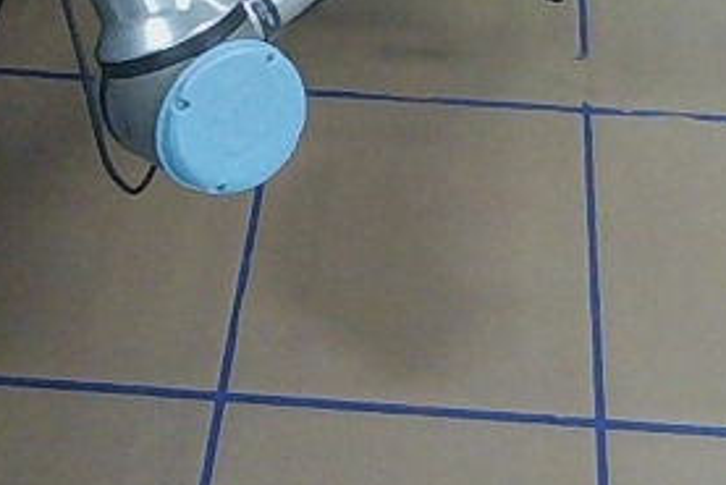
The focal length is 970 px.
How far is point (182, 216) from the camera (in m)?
1.15
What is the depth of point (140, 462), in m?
0.98
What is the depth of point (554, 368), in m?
1.04
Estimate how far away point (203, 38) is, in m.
0.68
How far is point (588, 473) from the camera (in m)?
0.98
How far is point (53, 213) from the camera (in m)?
1.15
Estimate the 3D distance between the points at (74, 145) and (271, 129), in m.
0.58
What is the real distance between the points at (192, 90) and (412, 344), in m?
0.49
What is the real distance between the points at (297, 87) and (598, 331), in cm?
51.6
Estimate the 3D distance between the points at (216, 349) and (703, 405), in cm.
52.3
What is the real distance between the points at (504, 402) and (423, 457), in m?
0.10
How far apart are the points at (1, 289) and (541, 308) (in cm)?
60.9
